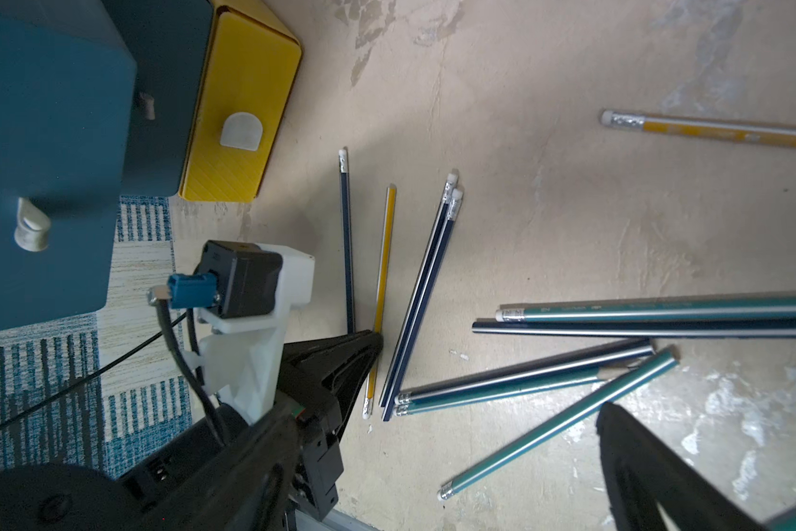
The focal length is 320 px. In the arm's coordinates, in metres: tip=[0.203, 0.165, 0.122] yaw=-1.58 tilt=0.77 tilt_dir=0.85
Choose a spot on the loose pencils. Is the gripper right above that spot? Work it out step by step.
Loose pencils: at (558, 425)
Where the gripper would land: (562, 340)
Gap right in the picture ≈ -0.002 m
Gap up in the picture ≈ -0.046 m
Picture right, in the arm's axes = (cos(yaw), sin(yaw)) = (cos(-1.58), sin(-1.58)) = (-0.009, -1.000)
Picture up, in the arm's axes = (-sin(yaw), cos(yaw)) = (1.000, -0.009)
Move = gap right × picture right + gap up × picture up = -0.002 × (-0.009, -1.000) + (-0.046) × (1.000, -0.009) = (-0.046, 0.002) m
Goal = tip + move = (0.203, 0.165) + (-0.046, 0.002) = (0.157, 0.167) m
Length of the move = √((-0.046)² + 0.002²) = 0.046 m
Lined up (within 0.02 m)? 0.046 ≥ 0.02, so no
